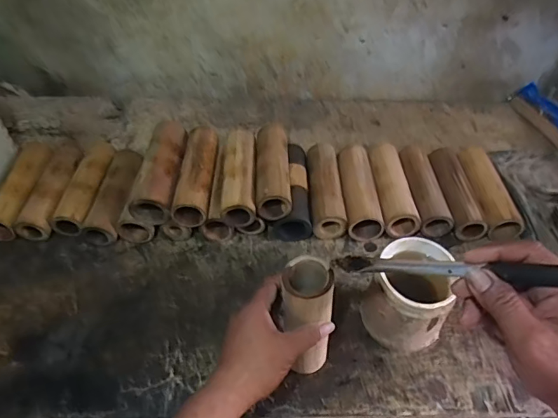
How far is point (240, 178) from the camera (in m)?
0.665
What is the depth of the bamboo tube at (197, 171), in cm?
69.6
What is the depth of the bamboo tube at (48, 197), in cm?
73.8
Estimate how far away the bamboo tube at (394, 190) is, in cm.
73.4
